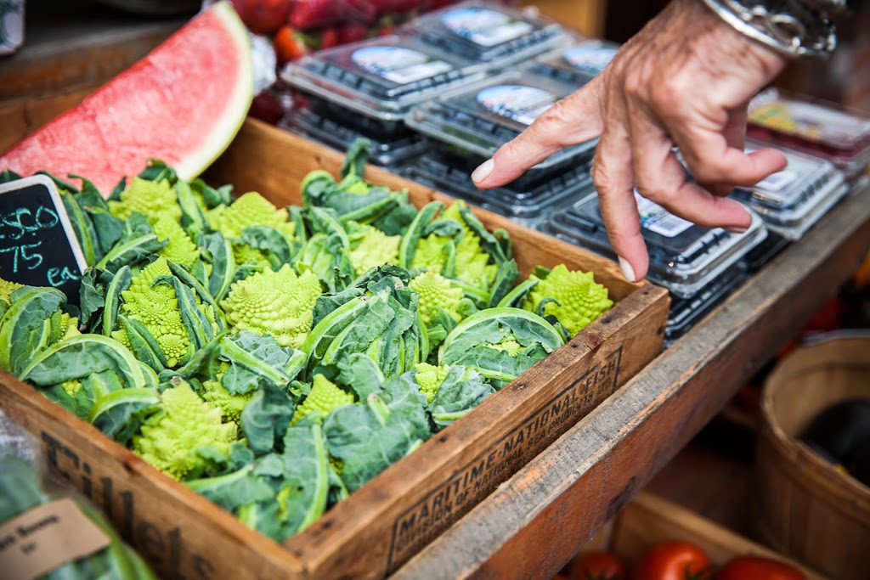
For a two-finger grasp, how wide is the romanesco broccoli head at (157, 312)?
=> About 2.6in
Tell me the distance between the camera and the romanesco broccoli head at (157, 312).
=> About 31.3in
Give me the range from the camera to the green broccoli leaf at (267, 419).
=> About 28.5in
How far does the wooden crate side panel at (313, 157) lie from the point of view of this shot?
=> About 40.7in
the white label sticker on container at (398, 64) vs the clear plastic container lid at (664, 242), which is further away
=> The white label sticker on container
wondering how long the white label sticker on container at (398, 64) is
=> About 3.6in
